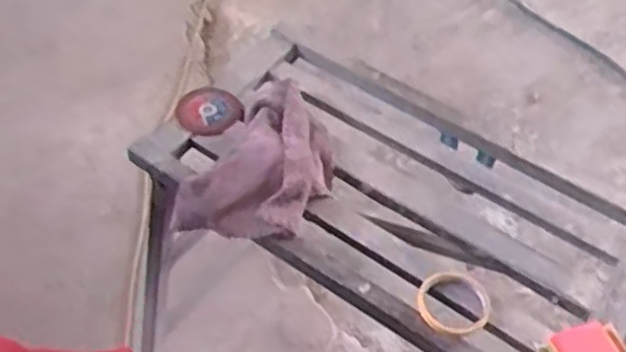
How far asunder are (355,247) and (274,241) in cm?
11.9

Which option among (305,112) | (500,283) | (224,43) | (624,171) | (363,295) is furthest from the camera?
(224,43)

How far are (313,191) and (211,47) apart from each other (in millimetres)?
1337

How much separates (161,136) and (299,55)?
281 mm

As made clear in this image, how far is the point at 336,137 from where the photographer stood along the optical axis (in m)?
1.21

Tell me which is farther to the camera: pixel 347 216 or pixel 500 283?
pixel 500 283

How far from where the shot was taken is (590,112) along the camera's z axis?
7.065ft

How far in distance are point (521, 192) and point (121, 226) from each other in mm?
1046

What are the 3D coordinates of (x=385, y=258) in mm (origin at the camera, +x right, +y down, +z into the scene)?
(99, 113, 1053)

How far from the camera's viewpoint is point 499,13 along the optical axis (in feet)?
7.66

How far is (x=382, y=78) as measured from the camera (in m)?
1.24

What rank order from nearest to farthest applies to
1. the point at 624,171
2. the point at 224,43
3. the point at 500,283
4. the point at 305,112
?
the point at 305,112
the point at 500,283
the point at 624,171
the point at 224,43

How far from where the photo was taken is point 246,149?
1.08m

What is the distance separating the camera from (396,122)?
1196mm

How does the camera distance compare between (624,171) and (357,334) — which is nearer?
(357,334)

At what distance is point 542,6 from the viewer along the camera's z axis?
249.2 centimetres

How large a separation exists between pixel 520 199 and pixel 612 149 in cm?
117.0

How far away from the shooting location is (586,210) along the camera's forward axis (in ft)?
3.53

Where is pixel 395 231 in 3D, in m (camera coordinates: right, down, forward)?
(0.116, 0.078, 1.079)

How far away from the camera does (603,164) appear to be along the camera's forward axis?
2069mm

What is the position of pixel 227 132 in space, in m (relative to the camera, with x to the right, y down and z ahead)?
(-0.127, -0.065, 1.138)

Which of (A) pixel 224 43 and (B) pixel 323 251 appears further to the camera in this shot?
(A) pixel 224 43

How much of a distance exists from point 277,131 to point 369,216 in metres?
0.19
